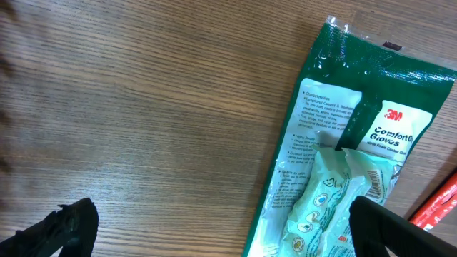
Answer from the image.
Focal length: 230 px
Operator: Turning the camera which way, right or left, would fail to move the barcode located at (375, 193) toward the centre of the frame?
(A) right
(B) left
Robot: (B)
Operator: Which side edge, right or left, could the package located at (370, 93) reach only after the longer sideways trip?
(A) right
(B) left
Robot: (B)
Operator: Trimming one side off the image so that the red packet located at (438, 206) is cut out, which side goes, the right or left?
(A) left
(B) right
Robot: (B)
